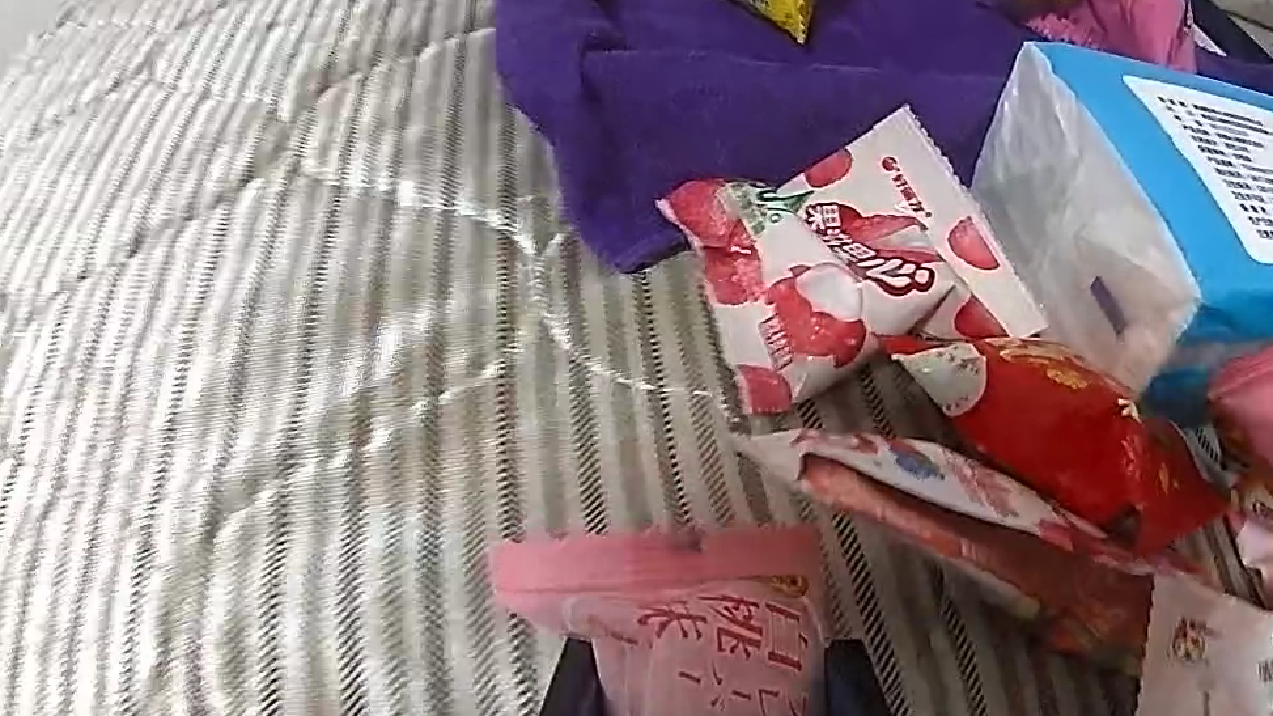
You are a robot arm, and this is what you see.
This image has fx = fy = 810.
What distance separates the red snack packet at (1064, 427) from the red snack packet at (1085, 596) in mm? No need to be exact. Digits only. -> 31
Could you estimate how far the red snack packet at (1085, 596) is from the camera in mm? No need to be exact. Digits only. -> 132
